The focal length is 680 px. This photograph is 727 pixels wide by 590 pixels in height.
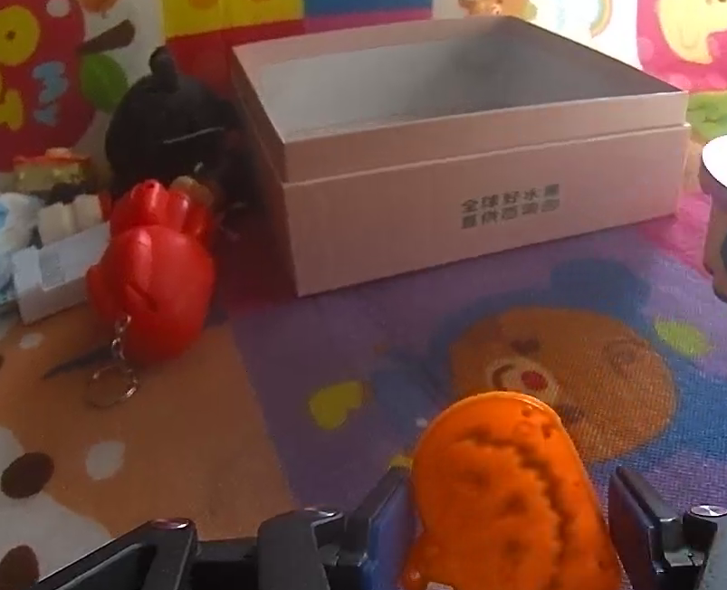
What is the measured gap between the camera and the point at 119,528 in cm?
19.8

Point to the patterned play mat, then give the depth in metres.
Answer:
(689, 427), 0.205 metres

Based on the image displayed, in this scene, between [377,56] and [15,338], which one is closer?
[15,338]

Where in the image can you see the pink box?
(472, 156)

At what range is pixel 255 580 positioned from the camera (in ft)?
0.29

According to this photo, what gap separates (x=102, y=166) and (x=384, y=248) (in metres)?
0.24

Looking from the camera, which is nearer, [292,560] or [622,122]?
[292,560]

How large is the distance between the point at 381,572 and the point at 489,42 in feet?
1.39

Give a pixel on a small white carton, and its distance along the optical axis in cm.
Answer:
(55, 278), 30.1 cm

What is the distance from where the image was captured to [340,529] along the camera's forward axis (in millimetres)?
103

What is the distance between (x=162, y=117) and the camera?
0.36 metres

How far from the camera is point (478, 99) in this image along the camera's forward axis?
465mm

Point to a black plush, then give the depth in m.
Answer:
[173, 133], 0.356 m

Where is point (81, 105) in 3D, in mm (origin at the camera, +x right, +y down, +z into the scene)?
(-196, -127, 421)

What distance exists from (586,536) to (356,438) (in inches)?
4.42

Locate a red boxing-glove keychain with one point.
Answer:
(150, 287)

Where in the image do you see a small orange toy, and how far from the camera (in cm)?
[512,527], 11.9 cm

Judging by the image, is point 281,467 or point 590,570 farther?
point 281,467

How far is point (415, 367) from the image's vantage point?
0.25 meters

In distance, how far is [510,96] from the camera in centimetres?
45.8

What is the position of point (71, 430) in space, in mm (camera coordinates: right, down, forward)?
(-113, 49, 237)

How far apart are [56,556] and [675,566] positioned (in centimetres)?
18.2

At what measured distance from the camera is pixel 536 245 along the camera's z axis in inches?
12.19
